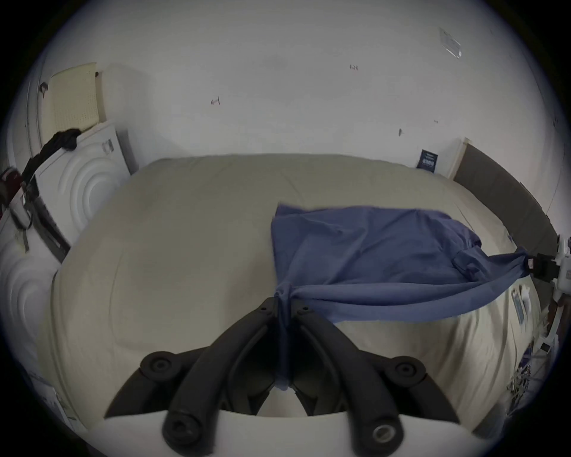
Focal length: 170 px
Query: the spot at column 315, row 120 or the spot at column 407, row 232 nearer to camera
[1] the spot at column 315, row 120
[2] the spot at column 407, row 232
Result: 2
Query: Give the depth of the spot at column 272, row 300 relative to the camera.
[1] 8.2 in
[2] 16.6 in
[3] 4.1 in
[4] 33.6 in
Result: 3
Query: Please estimate how far the spot at column 407, row 232 lies from the spot at column 204, row 183.
[1] 131.4 in
[2] 73.4 in
[3] 41.0 in
[4] 22.9 in
Result: 4
Query: Check whether the distance from the camera to the spot at column 416, row 221 is below 20 in.
[1] Yes
[2] No
Result: 1
Query: The spot at column 204, row 183 is how far from the camera?
[1] 19.5 in
[2] 9.1 in
Result: 1
Query: which of the spot at column 301, row 245 and the spot at column 258, row 120 does the camera see from farther away
[1] the spot at column 301, row 245
[2] the spot at column 258, row 120
Result: 2
Query: What's the distance between the spot at column 315, row 120 and the spot at column 258, row 120?
[1] 38.6 in
[2] 10.7 in
[3] 20.4 in
[4] 5.7 in
Result: 2
